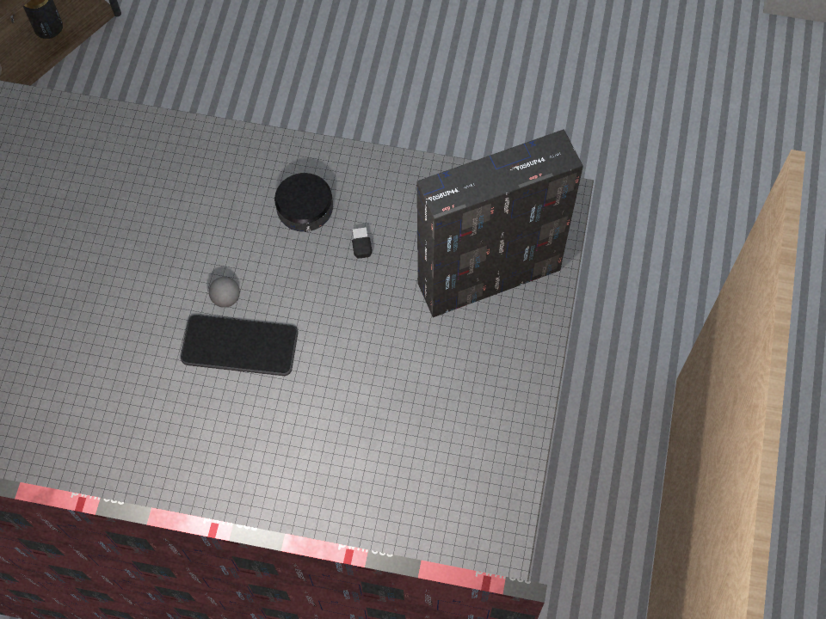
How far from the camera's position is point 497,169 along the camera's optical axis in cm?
164.5

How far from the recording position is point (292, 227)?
194.7 centimetres

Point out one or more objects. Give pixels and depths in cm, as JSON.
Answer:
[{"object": "ball", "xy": [224, 291], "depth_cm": 187.1}, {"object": "plug", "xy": [361, 243], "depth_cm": 193.1}]

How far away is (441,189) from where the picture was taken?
5.361 ft

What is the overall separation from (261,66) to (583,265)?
861 millimetres

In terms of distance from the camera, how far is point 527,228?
174.8 centimetres

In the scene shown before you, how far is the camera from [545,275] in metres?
1.922

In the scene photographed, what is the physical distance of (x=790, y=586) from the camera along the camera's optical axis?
2.491 m

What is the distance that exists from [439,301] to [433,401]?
14.1cm

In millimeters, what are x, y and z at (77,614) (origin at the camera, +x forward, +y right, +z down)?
(2268, -577, 526)

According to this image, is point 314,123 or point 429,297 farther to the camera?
point 314,123

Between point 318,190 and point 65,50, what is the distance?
4.199 feet

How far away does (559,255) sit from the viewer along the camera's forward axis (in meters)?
1.876

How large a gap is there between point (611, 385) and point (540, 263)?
2.758 ft

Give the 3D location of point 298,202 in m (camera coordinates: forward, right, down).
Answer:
(1.937, -0.169, -0.158)

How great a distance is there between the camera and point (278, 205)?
193.6 centimetres

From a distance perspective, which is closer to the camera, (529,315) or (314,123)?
(529,315)

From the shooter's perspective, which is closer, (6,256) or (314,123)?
(6,256)
